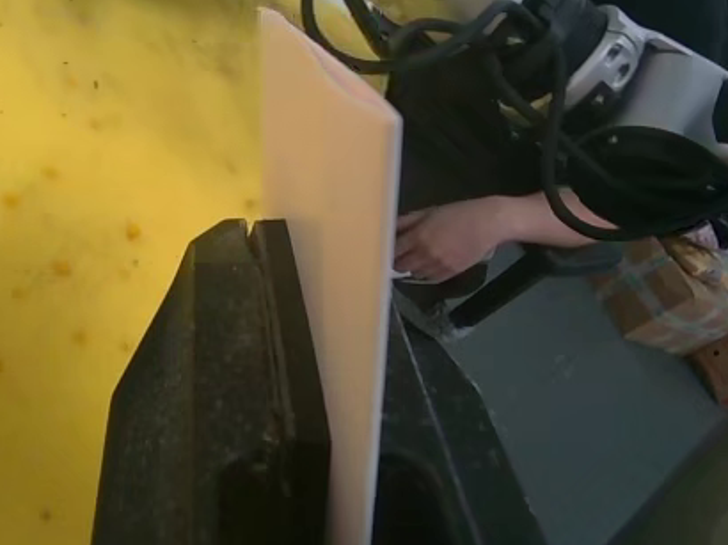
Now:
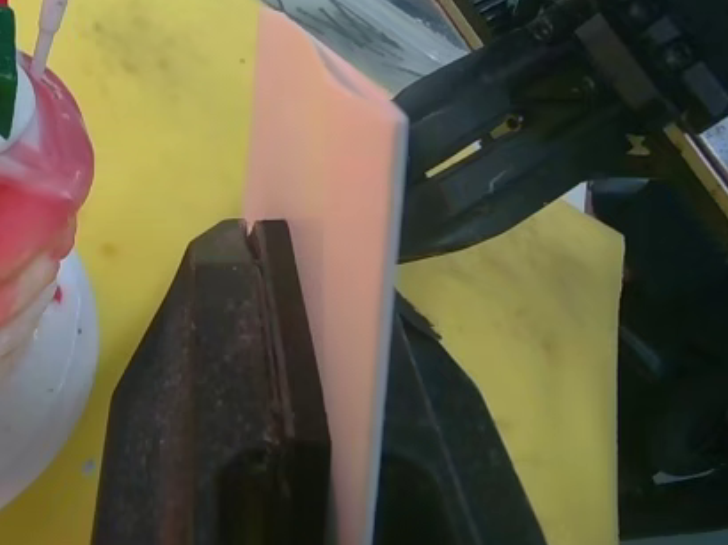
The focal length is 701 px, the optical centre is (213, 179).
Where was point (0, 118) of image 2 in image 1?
out of view
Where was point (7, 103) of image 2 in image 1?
out of view
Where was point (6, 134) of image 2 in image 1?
out of view
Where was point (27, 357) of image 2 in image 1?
out of view
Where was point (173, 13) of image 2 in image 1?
out of view
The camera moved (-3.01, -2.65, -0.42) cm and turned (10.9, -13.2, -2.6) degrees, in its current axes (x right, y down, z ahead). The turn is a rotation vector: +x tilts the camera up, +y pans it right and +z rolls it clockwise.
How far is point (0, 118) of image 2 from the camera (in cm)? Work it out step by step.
Same point in image 1: out of view, so can't triangulate
Depth: about 12.5 cm
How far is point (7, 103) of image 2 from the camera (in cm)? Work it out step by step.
Same point in image 1: out of view, so can't triangulate
Depth: about 12.4 cm
